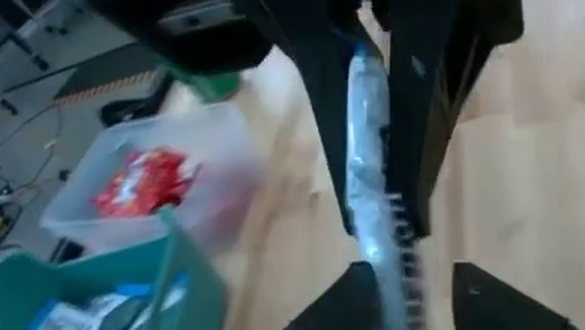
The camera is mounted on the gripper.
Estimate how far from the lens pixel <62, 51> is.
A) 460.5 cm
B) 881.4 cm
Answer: A
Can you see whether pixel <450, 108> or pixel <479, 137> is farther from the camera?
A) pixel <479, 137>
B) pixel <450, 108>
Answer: A
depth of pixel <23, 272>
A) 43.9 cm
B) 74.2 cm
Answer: A
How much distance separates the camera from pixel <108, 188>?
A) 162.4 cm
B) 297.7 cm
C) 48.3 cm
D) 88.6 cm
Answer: C
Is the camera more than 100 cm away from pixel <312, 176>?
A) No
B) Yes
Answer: A
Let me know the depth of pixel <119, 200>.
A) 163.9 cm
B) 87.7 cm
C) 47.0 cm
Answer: C
